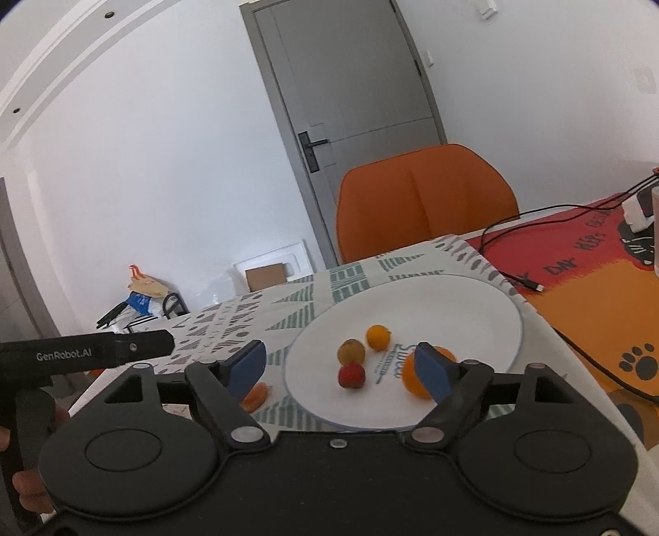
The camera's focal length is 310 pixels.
> What's the depth to the spot at pixel <194, 185>? Give it in feet.
5.4 ft
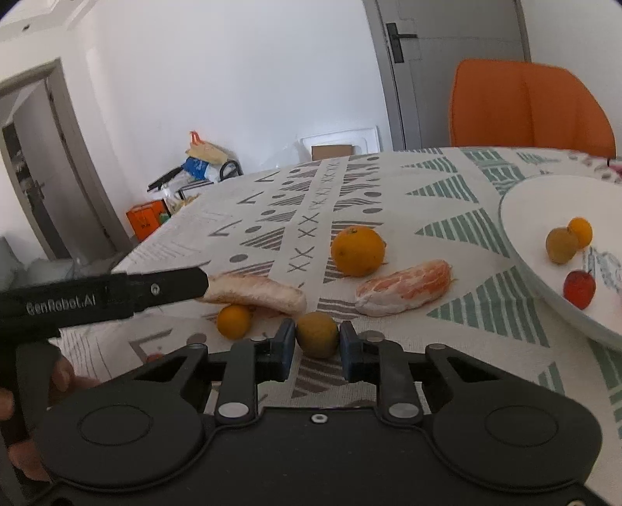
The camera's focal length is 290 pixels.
> What's the depth to the spot at pixel <541, 255>? Give it in feet.
0.5 ft
